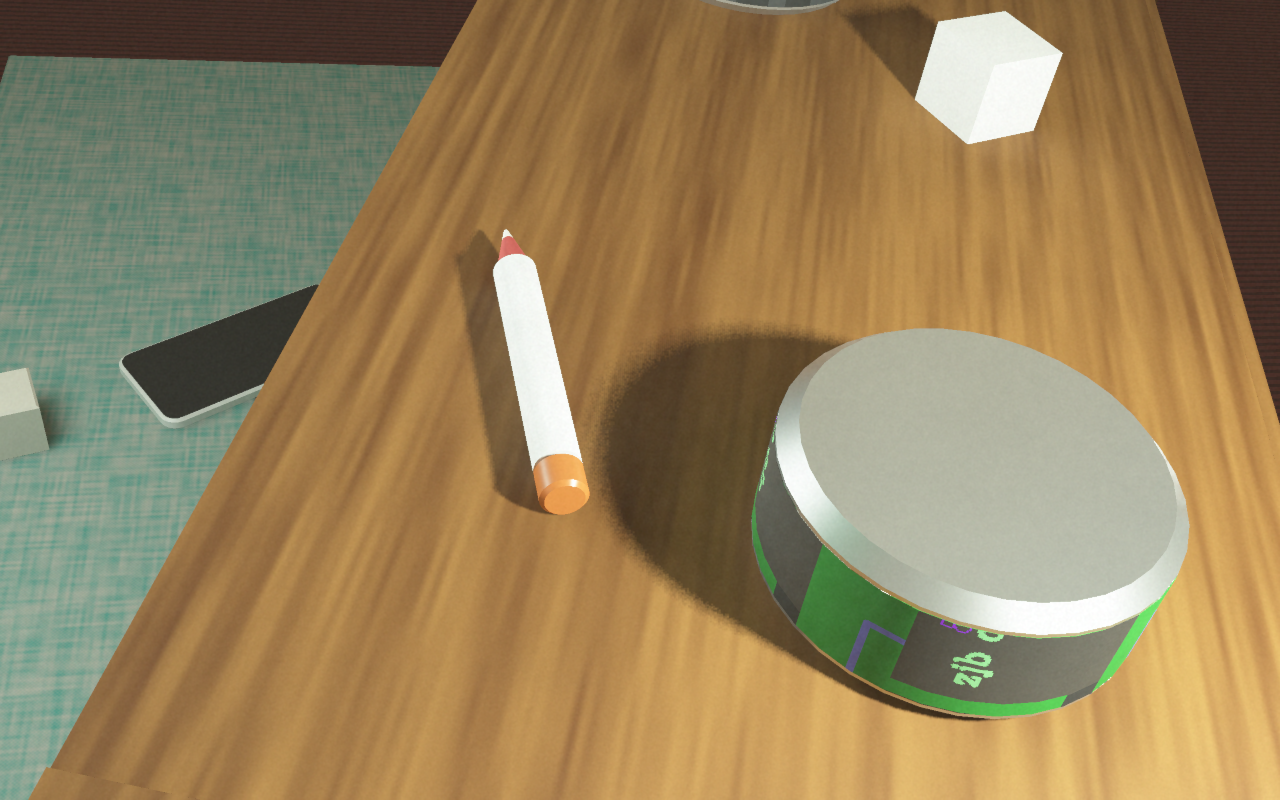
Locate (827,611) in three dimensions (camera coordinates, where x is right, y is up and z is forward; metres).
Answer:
(0.036, -0.041, 0.260)

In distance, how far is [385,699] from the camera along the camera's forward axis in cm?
25.2

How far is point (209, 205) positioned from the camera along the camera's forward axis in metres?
1.00

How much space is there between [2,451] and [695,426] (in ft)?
2.01

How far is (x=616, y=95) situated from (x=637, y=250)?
0.08m

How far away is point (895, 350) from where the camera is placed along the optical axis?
0.955ft

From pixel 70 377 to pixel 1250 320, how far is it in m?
2.46

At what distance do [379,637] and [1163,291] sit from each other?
0.25 meters

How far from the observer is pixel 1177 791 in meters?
0.26

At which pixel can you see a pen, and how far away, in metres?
(539, 383), 0.305 metres

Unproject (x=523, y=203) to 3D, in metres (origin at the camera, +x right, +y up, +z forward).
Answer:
(-0.032, 0.055, 0.374)

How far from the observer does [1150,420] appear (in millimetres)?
340

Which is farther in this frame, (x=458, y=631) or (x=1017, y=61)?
(x=1017, y=61)

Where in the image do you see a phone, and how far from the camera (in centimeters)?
(214,361), 86.9 centimeters

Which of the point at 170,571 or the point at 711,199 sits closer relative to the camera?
the point at 170,571

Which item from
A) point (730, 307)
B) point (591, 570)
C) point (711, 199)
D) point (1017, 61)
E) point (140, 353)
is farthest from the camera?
point (140, 353)

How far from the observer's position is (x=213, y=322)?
896 mm

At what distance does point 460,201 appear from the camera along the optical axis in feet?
1.22

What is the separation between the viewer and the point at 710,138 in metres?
0.41
